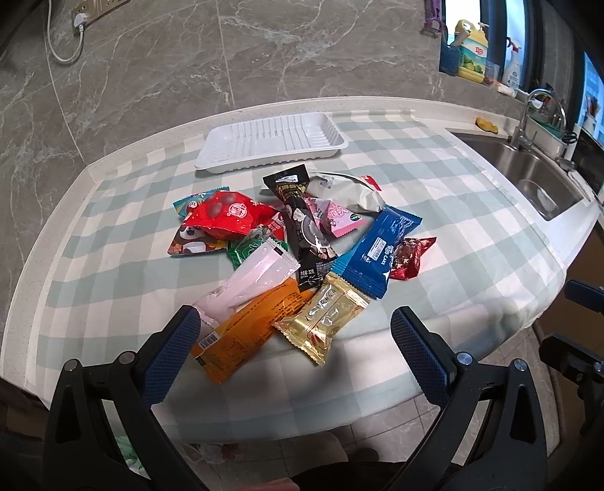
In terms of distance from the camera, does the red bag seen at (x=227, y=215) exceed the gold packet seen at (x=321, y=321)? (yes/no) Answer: yes
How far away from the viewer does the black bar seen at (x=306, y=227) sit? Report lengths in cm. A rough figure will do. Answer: The black bar seen at (x=306, y=227) sits about 24 cm away.
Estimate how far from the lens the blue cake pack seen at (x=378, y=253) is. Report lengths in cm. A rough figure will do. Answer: Maybe 23 cm.
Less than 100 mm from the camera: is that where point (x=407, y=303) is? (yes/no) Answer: no
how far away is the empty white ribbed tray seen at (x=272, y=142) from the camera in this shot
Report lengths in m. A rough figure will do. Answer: 0.47 m, roughly.
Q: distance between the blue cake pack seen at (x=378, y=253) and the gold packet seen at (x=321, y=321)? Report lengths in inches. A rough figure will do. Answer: I get 4 in.
